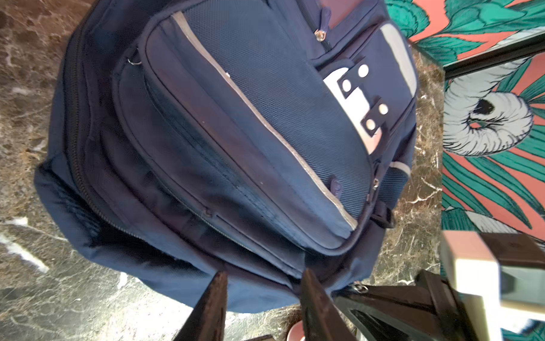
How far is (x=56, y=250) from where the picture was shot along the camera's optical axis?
158mm

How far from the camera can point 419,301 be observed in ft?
0.625

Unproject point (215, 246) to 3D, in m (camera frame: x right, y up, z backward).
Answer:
(-0.043, -0.052, -0.148)

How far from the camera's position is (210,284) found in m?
0.083

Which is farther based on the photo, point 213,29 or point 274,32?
point 274,32

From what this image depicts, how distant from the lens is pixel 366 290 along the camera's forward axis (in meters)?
0.205

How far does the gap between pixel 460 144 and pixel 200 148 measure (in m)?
0.745

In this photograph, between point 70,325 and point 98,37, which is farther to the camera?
point 70,325

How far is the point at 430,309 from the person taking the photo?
0.187m

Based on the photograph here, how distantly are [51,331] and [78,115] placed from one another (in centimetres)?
16.7

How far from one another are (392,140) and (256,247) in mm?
207

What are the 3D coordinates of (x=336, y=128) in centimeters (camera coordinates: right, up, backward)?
(6.2, 3.8, -19.9)

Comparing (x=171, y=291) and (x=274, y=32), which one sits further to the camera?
(x=274, y=32)

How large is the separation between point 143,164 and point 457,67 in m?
0.814

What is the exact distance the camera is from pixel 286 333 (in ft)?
0.927

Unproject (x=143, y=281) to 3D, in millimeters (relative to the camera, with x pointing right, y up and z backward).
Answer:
(-100, -79, -152)

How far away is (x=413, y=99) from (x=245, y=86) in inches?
9.08

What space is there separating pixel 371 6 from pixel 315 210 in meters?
0.233

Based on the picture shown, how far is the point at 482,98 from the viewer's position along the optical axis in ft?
1.859

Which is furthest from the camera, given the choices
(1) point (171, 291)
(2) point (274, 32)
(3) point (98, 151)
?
(2) point (274, 32)

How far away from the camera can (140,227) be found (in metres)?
0.131

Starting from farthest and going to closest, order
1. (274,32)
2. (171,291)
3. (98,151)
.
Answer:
(274,32) → (171,291) → (98,151)

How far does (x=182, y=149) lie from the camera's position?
0.450 feet
